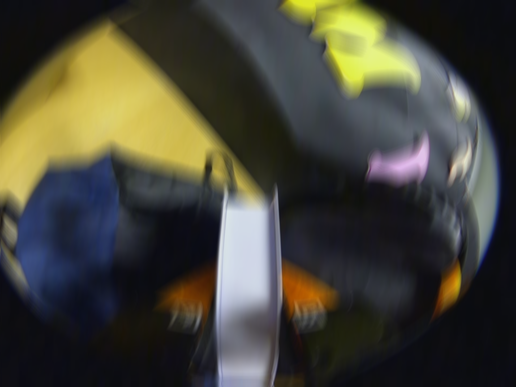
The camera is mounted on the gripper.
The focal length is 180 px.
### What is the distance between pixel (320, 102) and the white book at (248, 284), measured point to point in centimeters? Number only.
37.9

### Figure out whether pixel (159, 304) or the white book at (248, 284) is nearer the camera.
pixel (159, 304)

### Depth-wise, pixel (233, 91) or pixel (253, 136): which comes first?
pixel (233, 91)

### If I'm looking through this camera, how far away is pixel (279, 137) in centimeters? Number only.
37.1

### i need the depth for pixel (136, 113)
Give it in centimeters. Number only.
18.2

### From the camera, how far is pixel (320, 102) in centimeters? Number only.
29.8

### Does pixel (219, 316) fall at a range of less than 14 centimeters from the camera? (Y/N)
Y.

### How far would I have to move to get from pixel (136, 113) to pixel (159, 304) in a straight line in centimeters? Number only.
27.3

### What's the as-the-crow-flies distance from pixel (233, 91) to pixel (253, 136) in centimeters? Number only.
13.1

